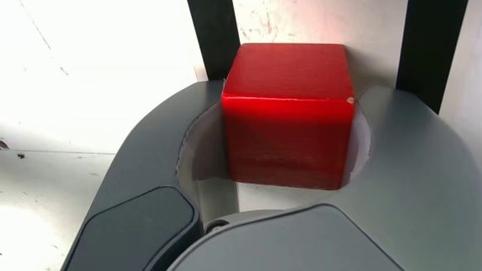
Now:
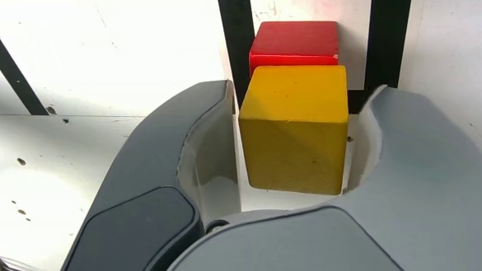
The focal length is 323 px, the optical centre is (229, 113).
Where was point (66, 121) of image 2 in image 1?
[21, 156]
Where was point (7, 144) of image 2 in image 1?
out of view
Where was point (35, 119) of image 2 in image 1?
out of view
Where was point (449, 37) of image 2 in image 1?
out of view
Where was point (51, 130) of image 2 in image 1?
[6, 165]
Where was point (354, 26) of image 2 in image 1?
[379, 48]
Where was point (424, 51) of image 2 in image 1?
[478, 80]
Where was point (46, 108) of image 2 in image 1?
out of view
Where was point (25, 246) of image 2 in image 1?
out of view
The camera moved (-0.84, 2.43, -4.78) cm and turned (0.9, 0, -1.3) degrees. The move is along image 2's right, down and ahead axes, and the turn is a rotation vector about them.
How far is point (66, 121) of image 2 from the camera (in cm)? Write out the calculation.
In image 1: (21, 156)
Lens distortion: small
Corrected for the turn = (21, 156) rotated by (-0.9, 0, 1.3) degrees = (20, 156)
Disparity in x = 20 − 66 = -46 px
Pixels from centre = 20 − 229 = -209 px
Depth = (focal length × move right − pixels from centre × move ahead) / disparity = (323 × (-0.84) − (-209) × (-4.78)) / (-46) = (-271.32 − 999.02) / (-46) = -1270.34 / (-46) = 27.6 cm
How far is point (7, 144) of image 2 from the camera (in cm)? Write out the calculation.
In image 1: out of view, so can't triangulate
Depth ≈ 31.7 cm
